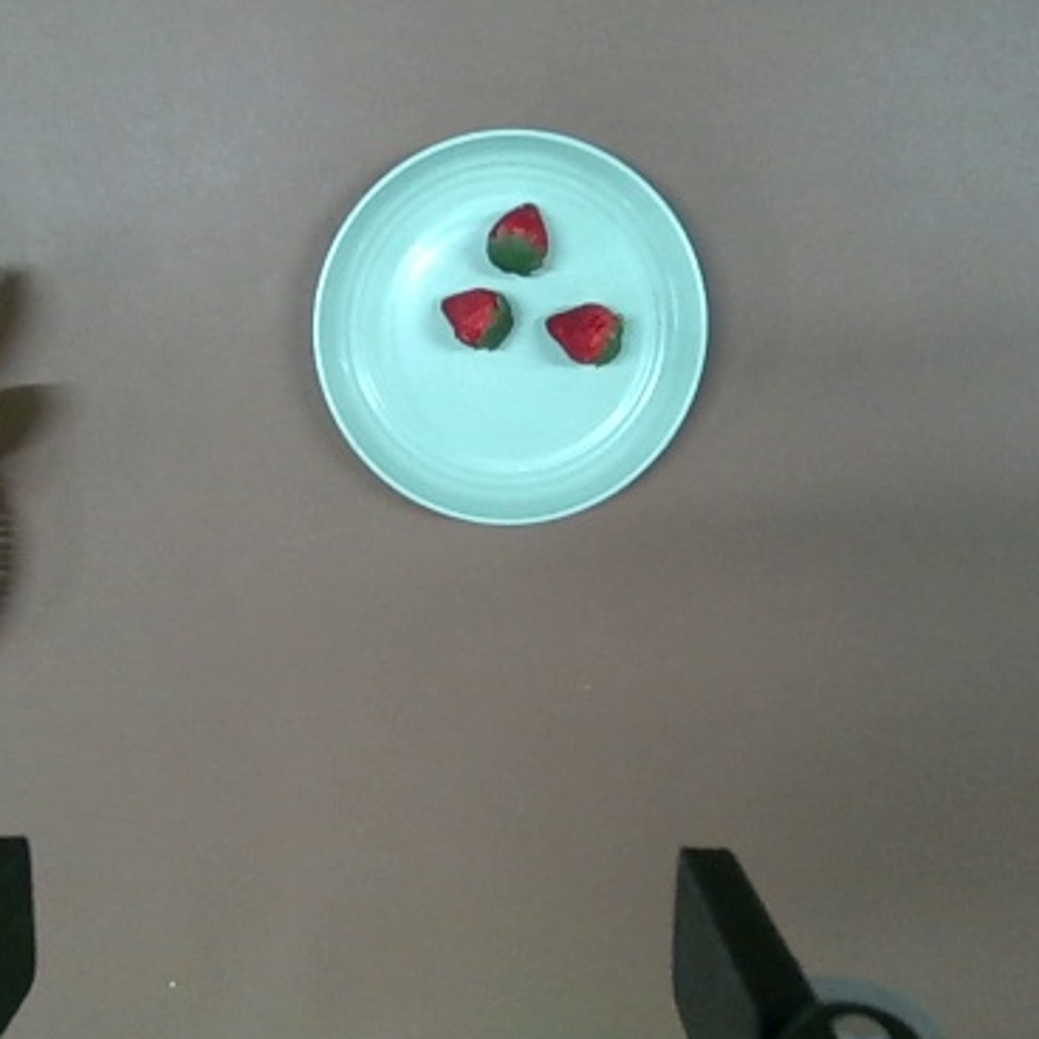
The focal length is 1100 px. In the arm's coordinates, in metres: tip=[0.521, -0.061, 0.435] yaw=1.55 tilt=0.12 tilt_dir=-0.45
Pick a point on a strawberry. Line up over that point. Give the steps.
Strawberry: pixel (588, 328)
Going straight down, the gripper lands at: (443, 455)
Offset right in the picture ~ 0.075 m
Offset up in the picture ~ 0.067 m
Picture right, in the arm's axes = (cos(yaw), sin(yaw)) = (cos(1.55), sin(1.55)) = (0.021, 1.000)
Picture up, in the arm's axes = (-sin(yaw), cos(yaw)) = (-1.000, 0.021)
Move = offset right * picture right + offset up * picture up = 0.075 * (0.021, 1.000) + 0.067 * (-1.000, 0.021) = (-0.065, 0.076) m
Target = tip + move = (0.521, -0.061) + (-0.065, 0.076) = (0.456, 0.015) m
Distance to move = sqrt((-0.065)**2 + 0.076**2) = 0.100 m
Lined up before the move (within 0.02 m)? 0.100 >= 0.02, so no
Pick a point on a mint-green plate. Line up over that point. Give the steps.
Mint-green plate: pixel (512, 433)
Going straight down, the gripper lands at: (443, 455)
Offset right in the picture ~ 0.037 m
Offset up in the picture ~ 0.011 m
Picture right, in the arm's axes = (cos(yaw), sin(yaw)) = (cos(1.55), sin(1.55)) = (0.021, 1.000)
Picture up, in the arm's axes = (-sin(yaw), cos(yaw)) = (-1.000, 0.021)
Move = offset right * picture right + offset up * picture up = 0.037 * (0.021, 1.000) + 0.011 * (-1.000, 0.021) = (-0.010, 0.037) m
Target = tip + move = (0.521, -0.061) + (-0.010, 0.037) = (0.511, -0.024) m
Distance to move = sqrt((-0.010)**2 + 0.037**2) = 0.038 m
Lined up before the move (within 0.02 m)? 0.038 >= 0.02, so no
